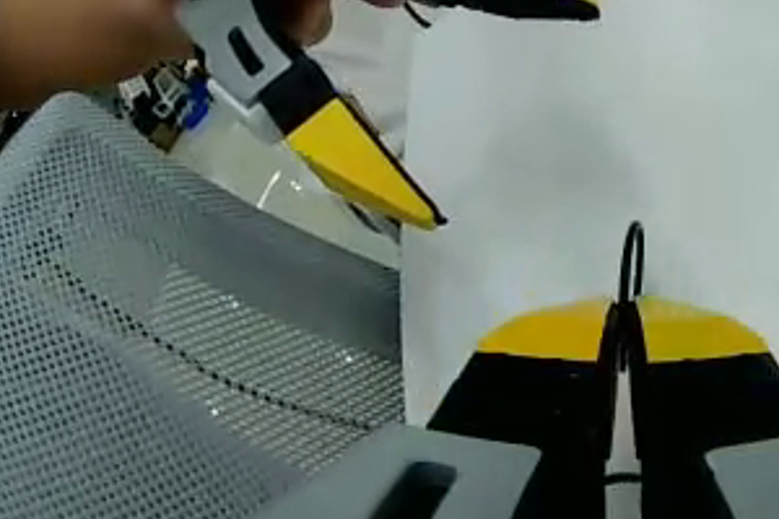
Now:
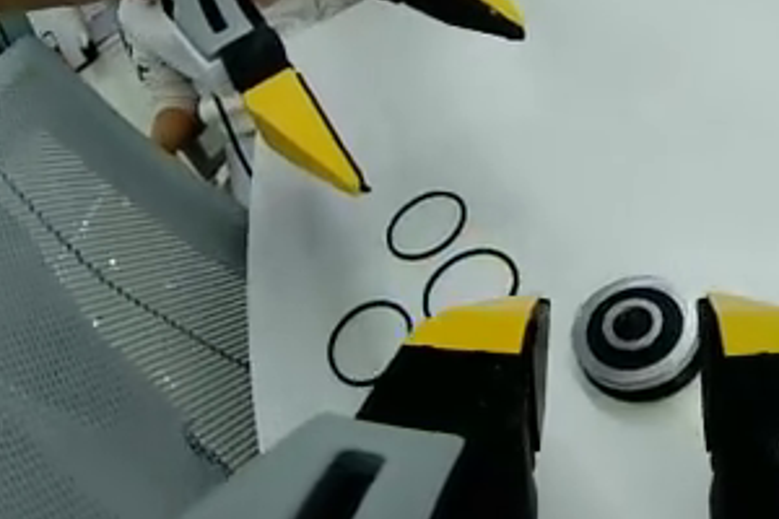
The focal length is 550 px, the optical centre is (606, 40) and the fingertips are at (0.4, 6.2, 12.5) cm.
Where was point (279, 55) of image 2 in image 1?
[323, 87]
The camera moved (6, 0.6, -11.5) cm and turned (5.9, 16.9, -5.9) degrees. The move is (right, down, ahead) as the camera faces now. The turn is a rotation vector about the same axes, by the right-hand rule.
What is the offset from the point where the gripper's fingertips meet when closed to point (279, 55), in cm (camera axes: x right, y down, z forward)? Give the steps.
In image 1: (323, 87)
Lens distortion: too large to triangulate
Depth ~ 16.5 cm
Right of the camera ~ -11.2 cm
Down from the camera ~ 0.5 cm
Offset = (right, down, depth) - fingertips = (-11.2, 0.5, 16.5) - (0.4, 6.2, 12.5) = (-11.6, -5.7, 4.0) cm
Is that point where the fingertips would close? no
